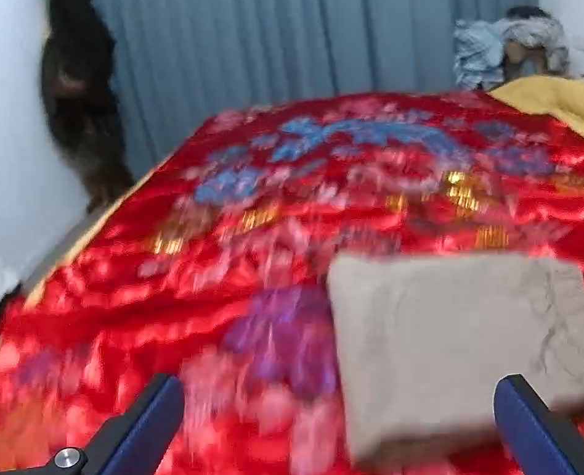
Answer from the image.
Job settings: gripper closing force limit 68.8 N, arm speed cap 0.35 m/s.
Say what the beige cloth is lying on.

The red floral bedspread

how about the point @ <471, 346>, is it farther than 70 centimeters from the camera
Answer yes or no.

no

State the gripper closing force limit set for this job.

The gripper closing force limit is 68.8 N.

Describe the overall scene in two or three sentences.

A bed is covered with a shiny red floral bedspread, and a beige piece of cloth lies on it near the front. Blue-grey curtains hang behind the bed, with a yellow cloth and some bundled fabric at the upper right. Dark gripper fingers show at the bottom edge, and the image is somewhat blurry.

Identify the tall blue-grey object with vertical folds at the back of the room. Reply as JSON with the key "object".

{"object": "curtain"}

